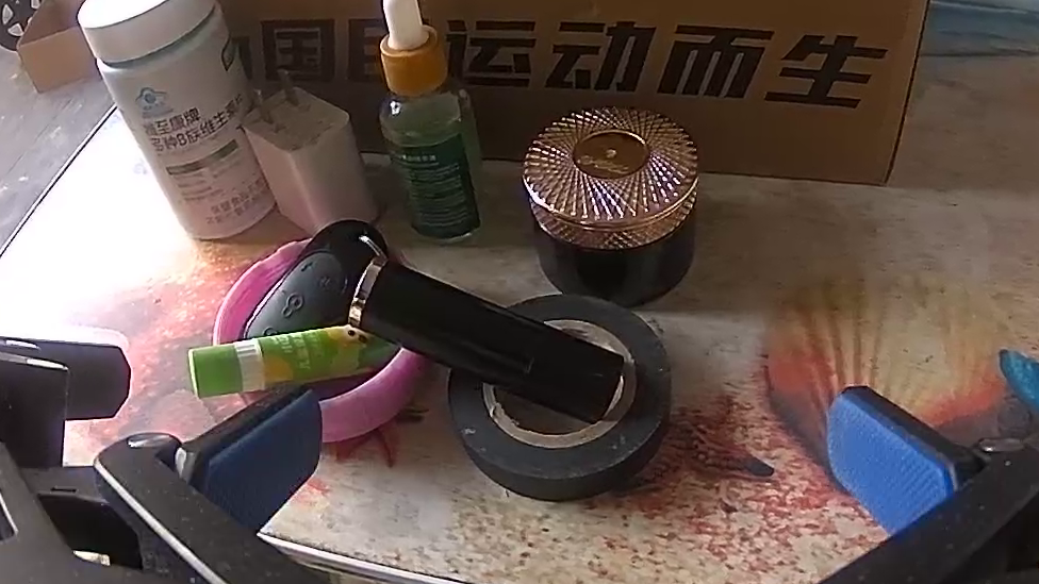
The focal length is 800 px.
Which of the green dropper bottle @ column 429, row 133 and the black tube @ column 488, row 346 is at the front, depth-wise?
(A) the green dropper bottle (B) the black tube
B
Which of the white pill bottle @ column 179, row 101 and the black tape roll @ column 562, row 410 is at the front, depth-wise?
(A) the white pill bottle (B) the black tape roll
B
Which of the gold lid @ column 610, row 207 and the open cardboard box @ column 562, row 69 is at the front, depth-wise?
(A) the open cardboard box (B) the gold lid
B
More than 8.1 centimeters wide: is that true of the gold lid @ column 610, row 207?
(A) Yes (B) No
B
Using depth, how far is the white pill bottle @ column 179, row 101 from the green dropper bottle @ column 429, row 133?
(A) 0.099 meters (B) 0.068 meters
A
